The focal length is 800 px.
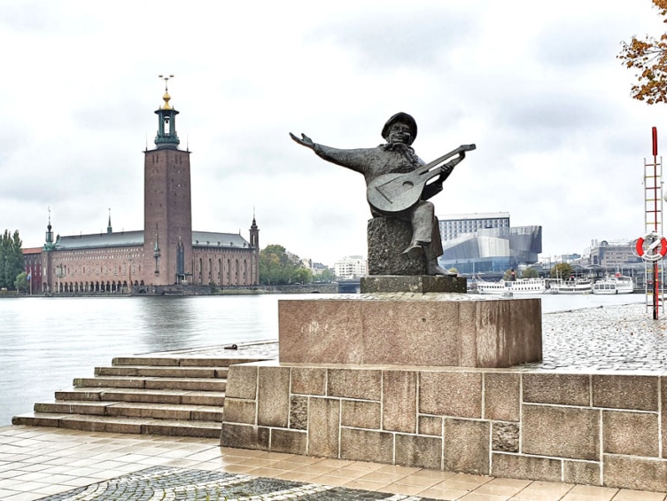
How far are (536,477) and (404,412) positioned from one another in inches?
55.1

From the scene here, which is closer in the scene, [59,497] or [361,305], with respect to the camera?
[59,497]

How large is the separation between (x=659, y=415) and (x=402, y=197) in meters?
3.86

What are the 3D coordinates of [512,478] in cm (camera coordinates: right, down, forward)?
(160, 204, 723)

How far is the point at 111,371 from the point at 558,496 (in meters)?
7.86

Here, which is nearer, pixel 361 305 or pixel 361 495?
pixel 361 495

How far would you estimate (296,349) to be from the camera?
8845mm

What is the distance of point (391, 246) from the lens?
9.45 metres

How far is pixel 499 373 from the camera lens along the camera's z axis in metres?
7.46

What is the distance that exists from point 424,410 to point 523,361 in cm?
164

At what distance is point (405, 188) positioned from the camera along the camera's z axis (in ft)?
31.2

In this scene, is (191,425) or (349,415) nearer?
(349,415)

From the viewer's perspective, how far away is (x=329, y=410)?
326 inches

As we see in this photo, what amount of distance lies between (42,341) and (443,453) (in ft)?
110

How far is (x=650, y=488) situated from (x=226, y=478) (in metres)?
3.65

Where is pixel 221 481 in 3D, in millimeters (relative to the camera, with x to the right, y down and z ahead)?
(-1013, 2074, 7224)

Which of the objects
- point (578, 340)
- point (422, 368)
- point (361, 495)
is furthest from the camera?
point (578, 340)

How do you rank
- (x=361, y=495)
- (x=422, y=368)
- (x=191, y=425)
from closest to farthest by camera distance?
(x=361, y=495), (x=422, y=368), (x=191, y=425)

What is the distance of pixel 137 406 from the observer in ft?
35.6

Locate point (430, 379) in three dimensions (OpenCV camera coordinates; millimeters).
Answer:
(944, 1245, 7813)

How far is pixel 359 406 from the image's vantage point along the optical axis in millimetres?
8139

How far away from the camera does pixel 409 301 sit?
831 cm

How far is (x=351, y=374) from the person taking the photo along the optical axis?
8224 millimetres
